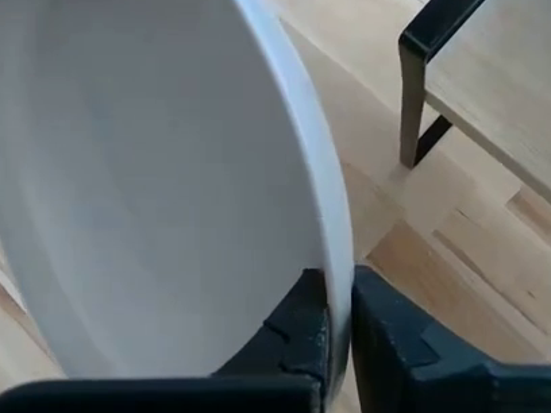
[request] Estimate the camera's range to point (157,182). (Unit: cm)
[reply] Around 14.7 centimetres.
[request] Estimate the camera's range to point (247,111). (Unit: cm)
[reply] Around 11.1 centimetres.
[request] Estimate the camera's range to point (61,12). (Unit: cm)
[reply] Around 14.6 centimetres.
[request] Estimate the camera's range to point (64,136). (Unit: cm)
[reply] Around 16.5 centimetres.
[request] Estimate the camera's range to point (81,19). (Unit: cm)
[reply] Around 14.2 centimetres.
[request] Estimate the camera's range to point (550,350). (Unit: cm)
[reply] Around 27.6 centimetres.
